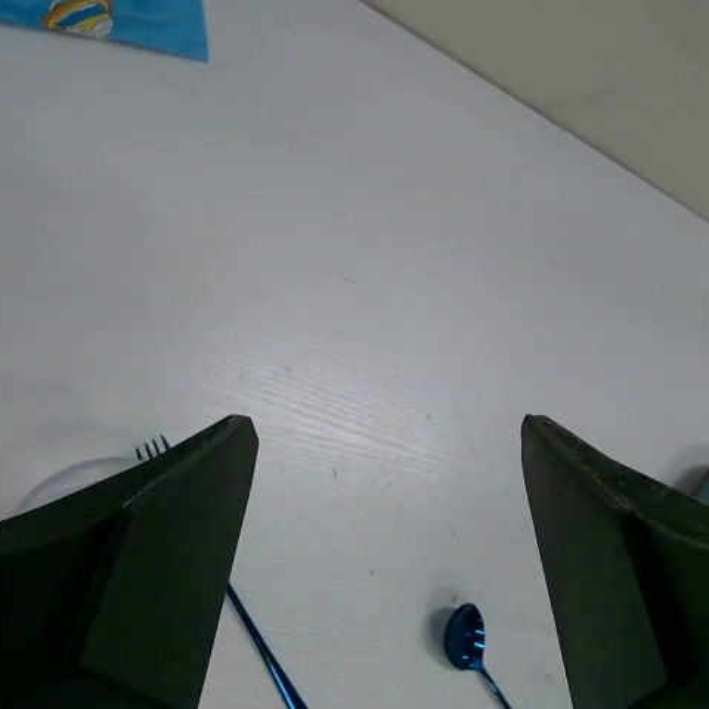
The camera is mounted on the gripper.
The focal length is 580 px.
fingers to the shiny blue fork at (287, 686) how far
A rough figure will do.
11 in.
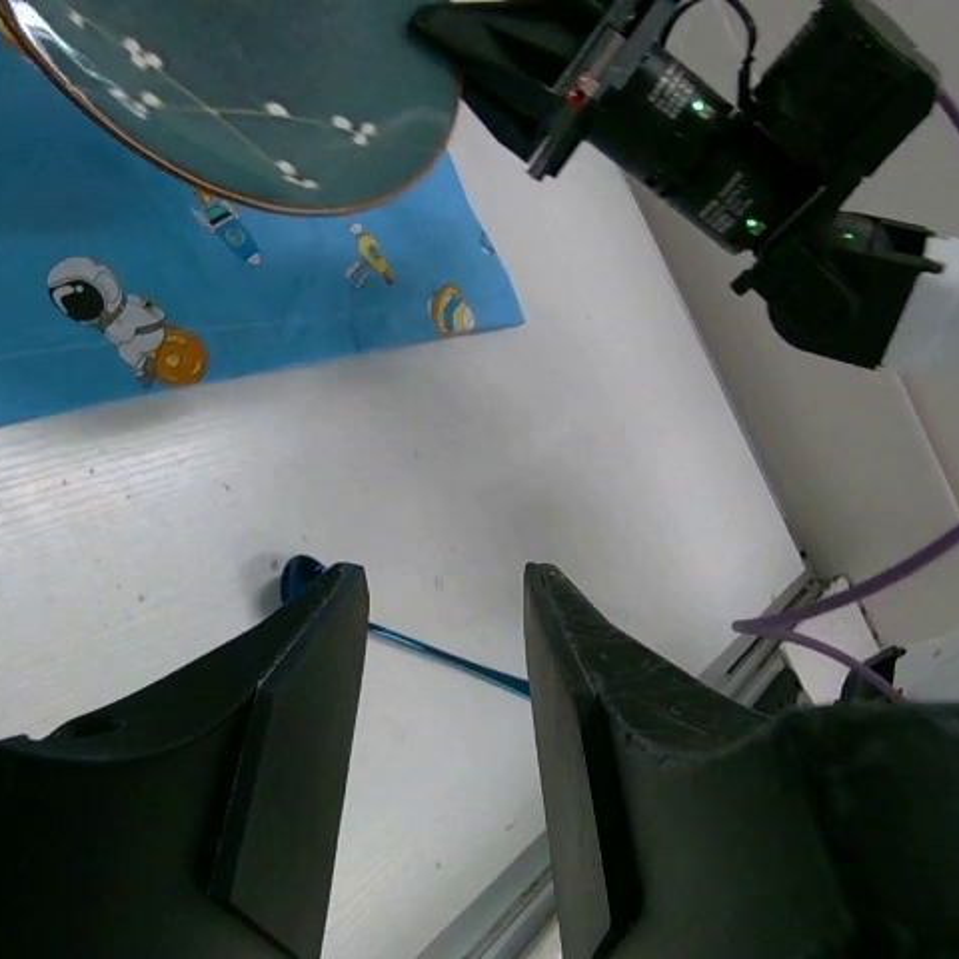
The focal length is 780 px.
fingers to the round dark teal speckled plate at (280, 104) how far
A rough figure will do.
10 in.
